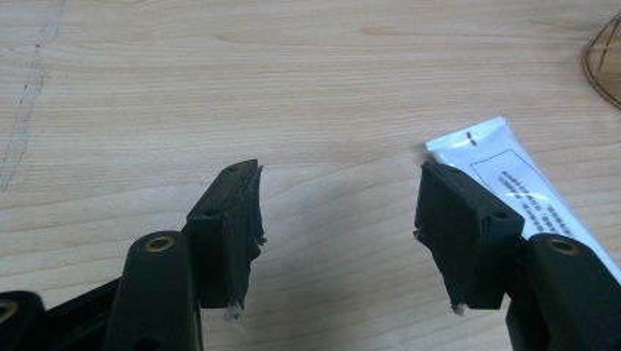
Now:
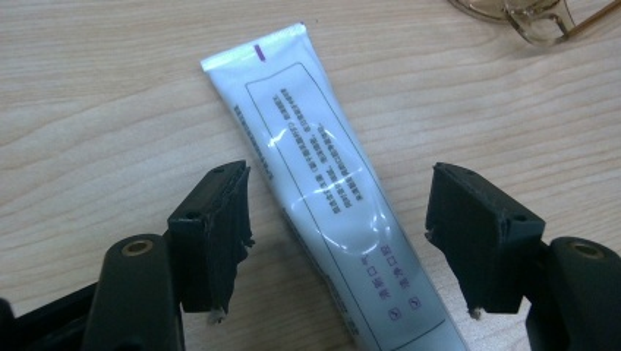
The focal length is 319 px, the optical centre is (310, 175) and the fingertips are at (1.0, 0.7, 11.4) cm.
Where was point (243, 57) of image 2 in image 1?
[459, 141]
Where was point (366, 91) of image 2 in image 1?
[554, 175]
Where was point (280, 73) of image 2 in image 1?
[495, 157]
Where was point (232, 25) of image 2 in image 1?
[432, 111]
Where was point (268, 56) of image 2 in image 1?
[479, 142]
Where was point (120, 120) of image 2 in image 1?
[356, 185]
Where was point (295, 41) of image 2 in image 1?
[499, 130]
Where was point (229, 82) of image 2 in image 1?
[455, 162]
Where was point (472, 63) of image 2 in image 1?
out of view
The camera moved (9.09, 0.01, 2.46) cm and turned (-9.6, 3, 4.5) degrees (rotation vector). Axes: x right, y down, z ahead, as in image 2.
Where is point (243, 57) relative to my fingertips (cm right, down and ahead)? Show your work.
Match in image 1: (459, 141)
Lens distortion: small
With the camera's turn undone = (459, 141) rotated by (9.6, -3, -4.5) degrees = (439, 76)
Shift in x = 439 - 243 = 196 px
Pixels from centre = 439 - 310 = 129 px
Depth = (focal length * move right - pixels from centre * move ahead) / shift = (319 * 9.09 - 129 * 2.46) / 196 = (2899.71 - 317.34) / 196 = 2582.37 / 196 = 13.2 cm
Right of the camera = (x - centre x) * depth / focal length = (243 - 310) * 13.2 / 319 = -2.8 cm
Down from the camera = (y - centre y) * depth / focal length = (57 - 175) * 13.2 / 319 = -4.9 cm
Offset = (right, down, depth) - fingertips = (-2.8, -4.9, 13.2) - (1.0, 0.7, 11.4) = (-3.8, -5.6, 1.8) cm
If I closed now, would that point be between the fingertips? no
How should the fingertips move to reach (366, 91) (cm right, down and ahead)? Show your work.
Match in image 1: (554, 175)
Lens distortion: small
With the camera's turn undone = (554, 175) rotated by (9.6, -3, -4.5) degrees = (530, 104)
Shift in x = 530 - 366 = 164 px
Pixels from centre = 530 - 310 = 220 px
Depth = (focal length * move right - pixels from centre * move ahead) / shift = (319 * 9.09 - 220 * 2.46) / 164 = (2899.71 - 541.2) / 164 = 2358.51 / 164 = 14.4 cm
Right of the camera = (x - centre x) * depth / focal length = (366 - 310) * 14.4 / 319 = 2.5 cm
Down from the camera = (y - centre y) * depth / focal length = (91 - 175) * 14.4 / 319 = -3.8 cm
Offset = (right, down, depth) - fingertips = (2.5, -3.8, 14.4) - (1.0, 0.7, 11.4) = (1.5, -4.5, 3.0) cm
If I closed now, would that point be between the fingertips? no
